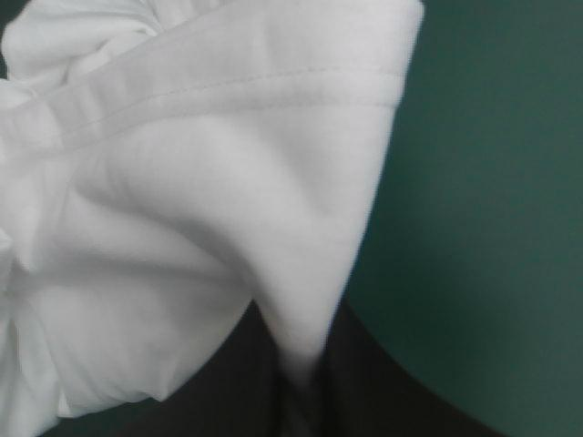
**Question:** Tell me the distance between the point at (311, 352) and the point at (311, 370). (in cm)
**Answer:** 0.5

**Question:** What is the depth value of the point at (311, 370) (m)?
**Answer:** 0.098

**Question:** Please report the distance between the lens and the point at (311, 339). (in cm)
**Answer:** 9.6

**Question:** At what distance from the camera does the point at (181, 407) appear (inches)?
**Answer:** 2.6

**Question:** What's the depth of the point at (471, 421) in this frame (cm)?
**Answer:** 6.3

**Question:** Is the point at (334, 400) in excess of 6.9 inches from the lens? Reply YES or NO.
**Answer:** NO

